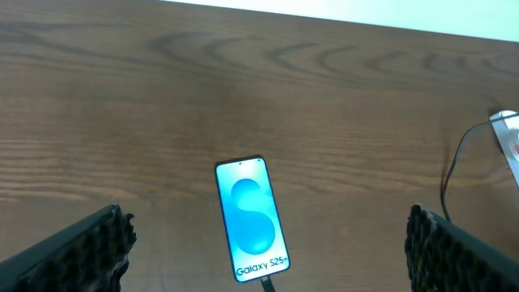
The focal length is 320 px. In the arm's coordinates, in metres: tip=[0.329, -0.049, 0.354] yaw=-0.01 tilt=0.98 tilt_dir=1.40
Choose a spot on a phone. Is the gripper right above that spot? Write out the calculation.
Phone: pixel (260, 257)
Spot straight below the gripper: (201, 276)
Error right in the picture: about 0.074 m
Error up in the picture: about 0.024 m
Picture right, in the arm's axes = (cos(yaw), sin(yaw)) = (cos(-0.01), sin(-0.01)) = (1.000, -0.010)
Picture up, in the arm's axes = (-sin(yaw), cos(yaw)) = (0.010, 1.000)
Move = error right * picture right + error up * picture up = 0.074 * (1.000, -0.010) + 0.024 * (0.010, 1.000) = (0.074, 0.023) m
Target = tip + move = (0.329, -0.049) + (0.074, 0.023) = (0.403, -0.026) m
Distance to move = sqrt(0.074^2 + 0.023^2) = 0.077 m
Lined up (within 0.02 m)? 0.077 >= 0.02, so no
